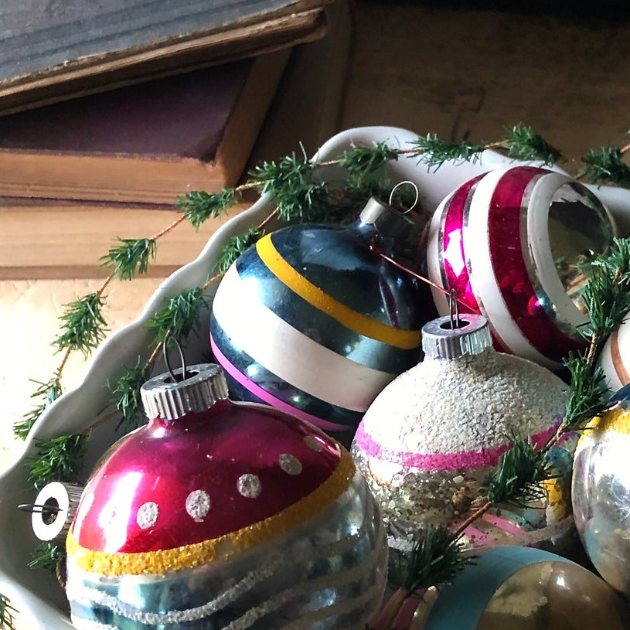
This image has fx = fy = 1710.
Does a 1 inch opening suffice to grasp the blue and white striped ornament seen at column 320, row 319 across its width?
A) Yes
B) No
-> B
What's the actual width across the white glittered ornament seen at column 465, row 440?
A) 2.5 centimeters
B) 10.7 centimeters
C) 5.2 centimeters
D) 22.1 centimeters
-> C
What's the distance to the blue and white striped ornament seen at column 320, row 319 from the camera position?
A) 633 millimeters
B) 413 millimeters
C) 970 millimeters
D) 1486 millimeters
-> B
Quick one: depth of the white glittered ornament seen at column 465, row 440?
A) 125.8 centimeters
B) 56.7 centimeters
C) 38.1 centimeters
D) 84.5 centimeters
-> C
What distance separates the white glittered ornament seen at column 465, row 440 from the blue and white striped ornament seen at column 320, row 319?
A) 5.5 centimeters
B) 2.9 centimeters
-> A
